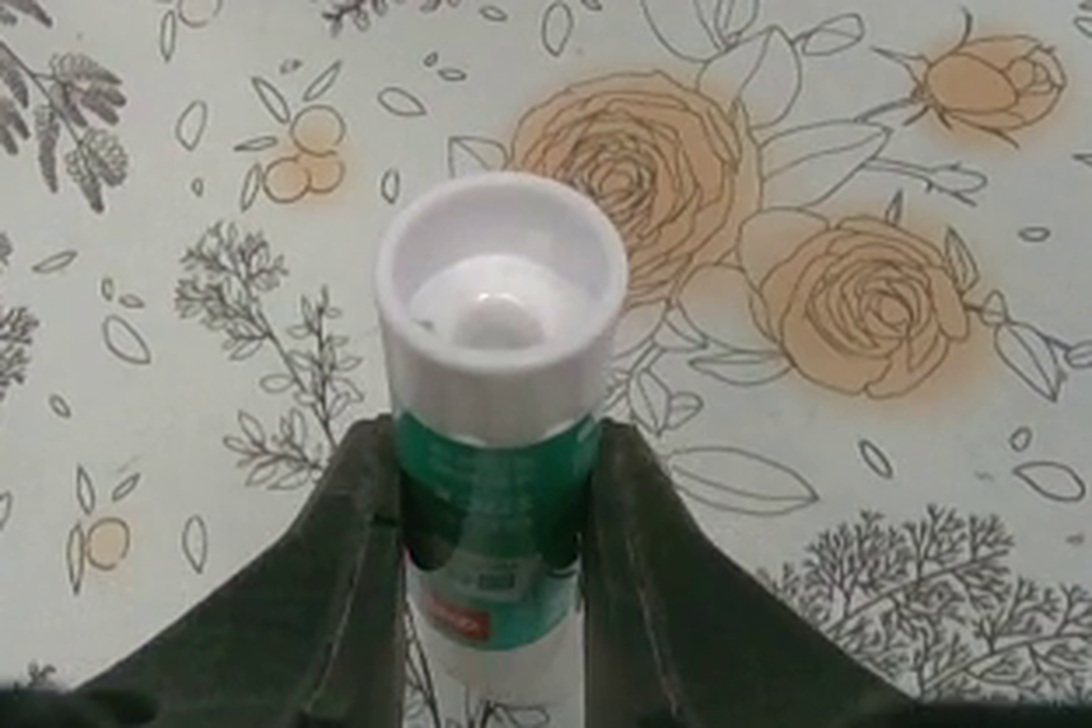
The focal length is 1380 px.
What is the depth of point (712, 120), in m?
0.21
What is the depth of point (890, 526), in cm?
17.9
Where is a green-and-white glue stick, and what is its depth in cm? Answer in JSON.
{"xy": [498, 267], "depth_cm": 11.2}
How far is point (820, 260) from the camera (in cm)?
19.6
